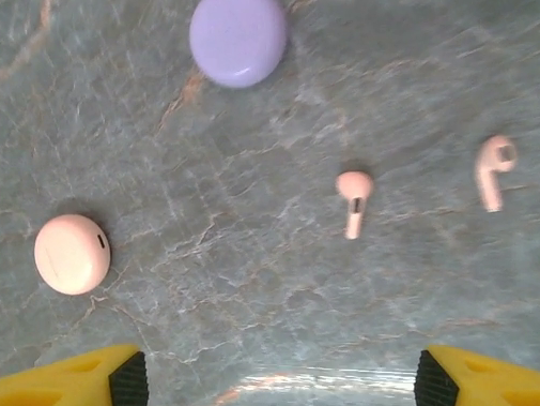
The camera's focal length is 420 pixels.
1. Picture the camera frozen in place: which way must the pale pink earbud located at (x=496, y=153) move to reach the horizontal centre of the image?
Left.
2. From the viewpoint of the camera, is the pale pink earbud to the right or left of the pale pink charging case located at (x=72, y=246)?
Right.
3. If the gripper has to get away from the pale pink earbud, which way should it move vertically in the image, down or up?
Down.
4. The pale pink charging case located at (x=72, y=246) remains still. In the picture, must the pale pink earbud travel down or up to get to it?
Down.
